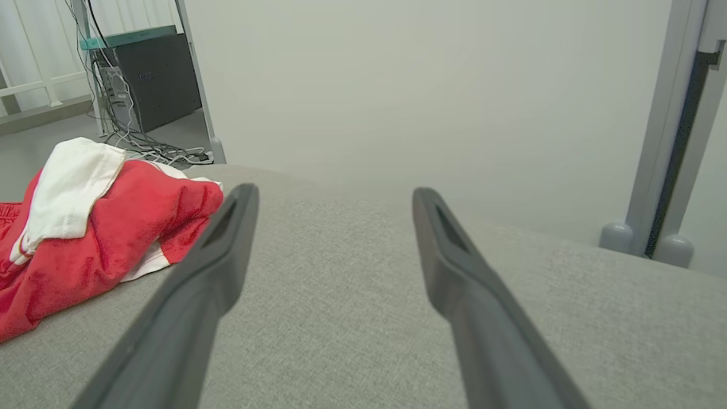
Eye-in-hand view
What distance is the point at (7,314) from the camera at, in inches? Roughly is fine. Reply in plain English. The point at (7,314) is at a depth of 11 in.
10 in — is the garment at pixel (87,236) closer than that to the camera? no
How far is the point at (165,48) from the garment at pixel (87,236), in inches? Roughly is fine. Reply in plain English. distance from the point at (165,48) to the garment at pixel (87,236) is roughly 81 in
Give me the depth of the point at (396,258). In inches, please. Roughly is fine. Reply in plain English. Seen from the camera, the point at (396,258) lies at a depth of 13 in.
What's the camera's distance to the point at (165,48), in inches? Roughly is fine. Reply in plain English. From the lens, the point at (165,48) is about 78 in away.
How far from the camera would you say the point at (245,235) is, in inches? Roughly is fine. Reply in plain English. The depth at the point at (245,235) is 4 in.
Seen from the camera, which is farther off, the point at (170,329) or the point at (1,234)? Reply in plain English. Of the point at (170,329) and the point at (1,234), the one sitting further away is the point at (1,234).
